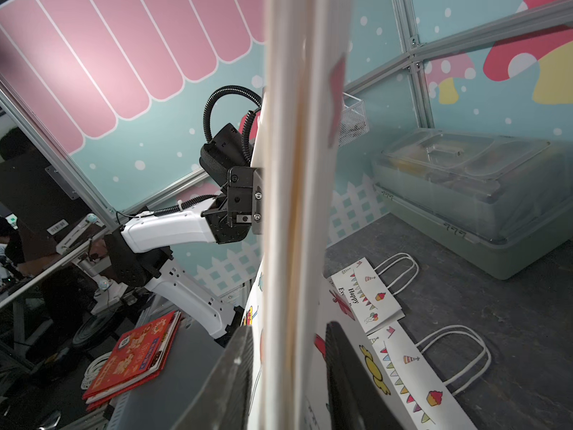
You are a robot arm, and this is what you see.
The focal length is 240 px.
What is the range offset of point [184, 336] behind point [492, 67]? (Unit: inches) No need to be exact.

Point [184, 336] sits 12 inches further back.

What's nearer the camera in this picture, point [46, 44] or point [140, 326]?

Point [46, 44], it seems.

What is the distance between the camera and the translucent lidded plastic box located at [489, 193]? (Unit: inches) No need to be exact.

Estimated at 17 inches.

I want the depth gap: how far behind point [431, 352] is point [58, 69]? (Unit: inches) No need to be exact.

Point [58, 69] is farther by 5 inches.

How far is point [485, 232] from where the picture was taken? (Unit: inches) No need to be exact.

Around 18 inches.

